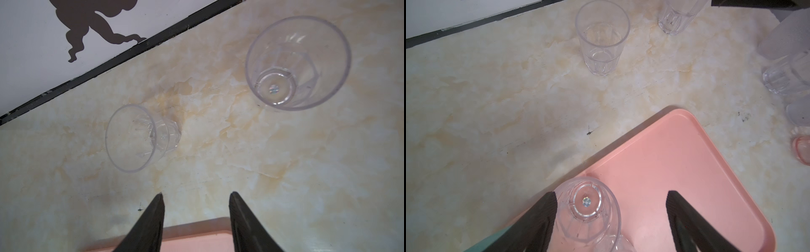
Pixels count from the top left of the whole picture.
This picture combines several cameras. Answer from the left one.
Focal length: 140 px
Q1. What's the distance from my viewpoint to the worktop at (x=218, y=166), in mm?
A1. The depth is 232 mm.

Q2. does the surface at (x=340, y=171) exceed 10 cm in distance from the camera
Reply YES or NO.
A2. YES.

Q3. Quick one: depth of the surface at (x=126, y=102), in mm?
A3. Around 306 mm.

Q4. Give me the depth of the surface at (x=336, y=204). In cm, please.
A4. 18.1 cm from the camera.

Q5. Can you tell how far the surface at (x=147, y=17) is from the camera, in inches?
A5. It's about 11.1 in away.

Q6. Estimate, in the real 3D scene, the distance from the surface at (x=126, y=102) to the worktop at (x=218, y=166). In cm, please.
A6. About 22.8 cm apart.

